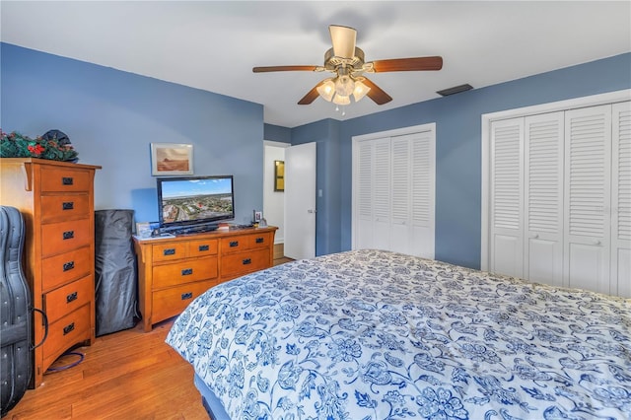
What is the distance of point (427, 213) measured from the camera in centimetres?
359

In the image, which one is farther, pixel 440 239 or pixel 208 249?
pixel 440 239

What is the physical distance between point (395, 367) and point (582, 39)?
9.07 feet

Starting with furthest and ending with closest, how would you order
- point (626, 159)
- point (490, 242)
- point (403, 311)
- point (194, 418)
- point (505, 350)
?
1. point (490, 242)
2. point (626, 159)
3. point (194, 418)
4. point (403, 311)
5. point (505, 350)

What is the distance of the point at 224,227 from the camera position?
3174 millimetres

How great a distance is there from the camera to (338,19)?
6.01 ft

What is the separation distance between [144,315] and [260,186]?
194 centimetres

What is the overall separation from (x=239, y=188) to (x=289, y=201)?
1643mm

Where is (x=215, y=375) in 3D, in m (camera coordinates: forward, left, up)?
(1.20, 0.42, -0.70)

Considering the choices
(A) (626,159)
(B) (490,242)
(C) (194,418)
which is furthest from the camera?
(B) (490,242)

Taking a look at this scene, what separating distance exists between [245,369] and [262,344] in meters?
0.11

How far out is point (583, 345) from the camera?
99 cm

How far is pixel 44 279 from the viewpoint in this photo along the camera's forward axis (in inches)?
71.7

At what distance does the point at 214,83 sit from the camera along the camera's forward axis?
2984 millimetres

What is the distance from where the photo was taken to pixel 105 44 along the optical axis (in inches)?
87.0

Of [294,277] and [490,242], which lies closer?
[294,277]

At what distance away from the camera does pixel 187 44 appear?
2.20m

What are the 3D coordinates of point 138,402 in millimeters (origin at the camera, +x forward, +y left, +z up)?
(1698, 1064, -1159)

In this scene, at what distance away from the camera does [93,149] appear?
2580 millimetres

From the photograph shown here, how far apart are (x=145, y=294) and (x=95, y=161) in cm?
130

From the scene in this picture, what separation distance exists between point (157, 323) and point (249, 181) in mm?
1865

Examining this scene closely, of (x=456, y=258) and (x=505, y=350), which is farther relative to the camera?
(x=456, y=258)

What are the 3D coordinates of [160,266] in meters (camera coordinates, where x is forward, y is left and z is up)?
(2.54, 1.40, -0.51)
